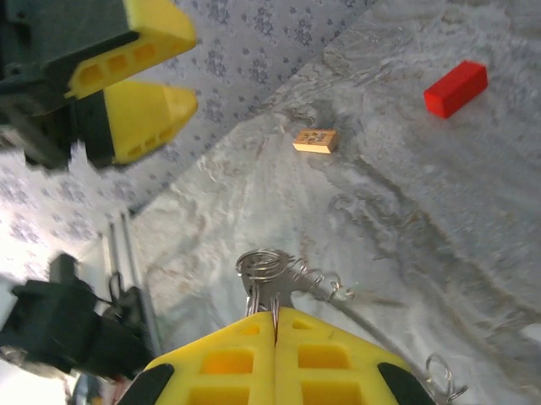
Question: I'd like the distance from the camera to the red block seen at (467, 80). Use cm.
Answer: The red block seen at (467, 80) sits about 35.4 cm away.

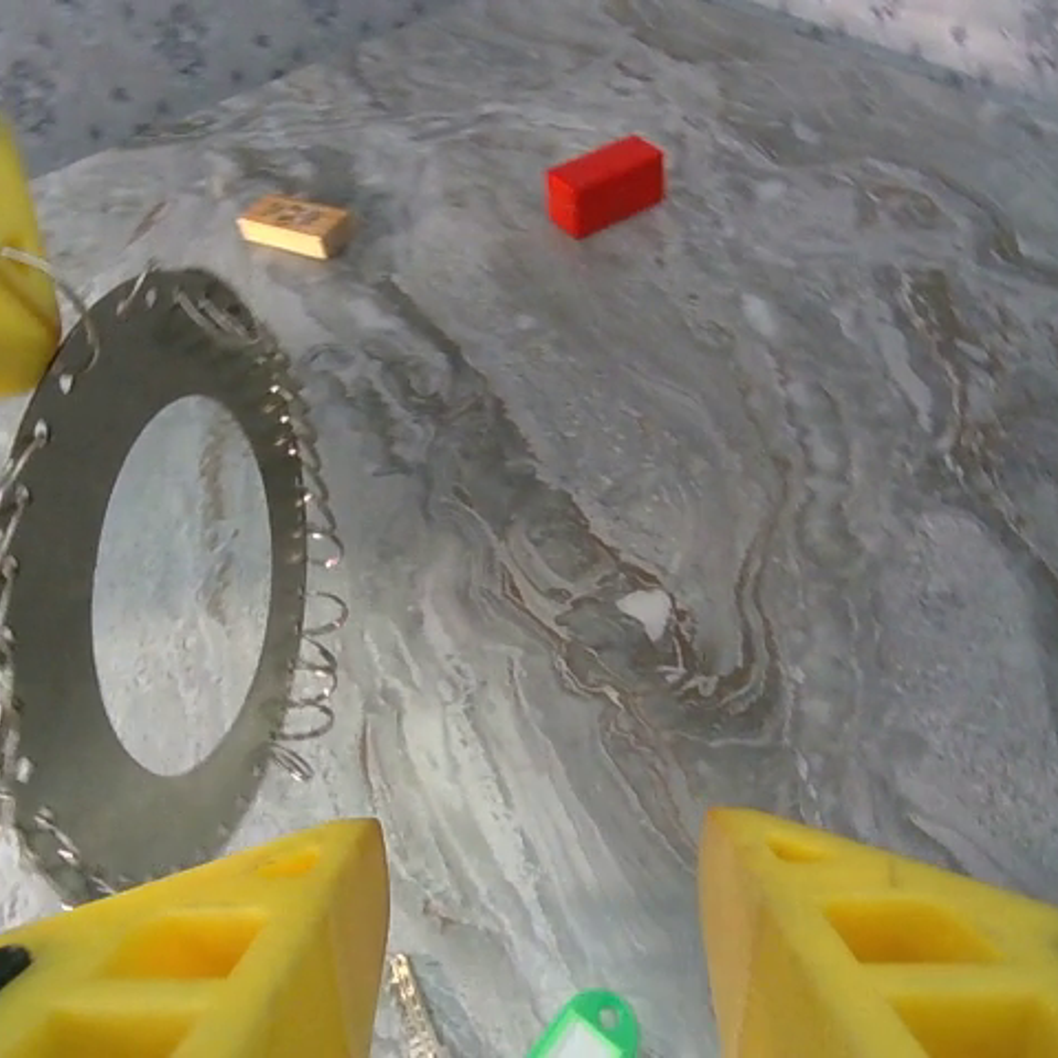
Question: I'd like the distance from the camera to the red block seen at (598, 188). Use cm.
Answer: The red block seen at (598, 188) sits about 45.4 cm away.

